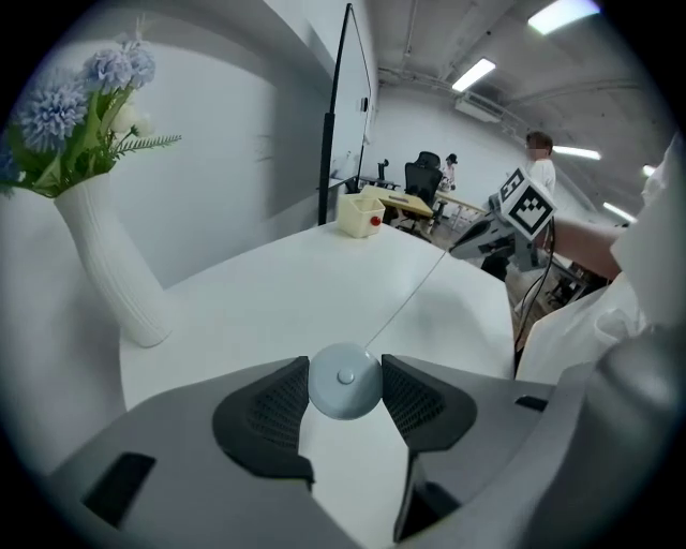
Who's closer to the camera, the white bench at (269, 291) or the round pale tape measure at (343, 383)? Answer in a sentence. Of the two, the white bench at (269, 291) and the round pale tape measure at (343, 383), the one nearest the camera is the round pale tape measure.
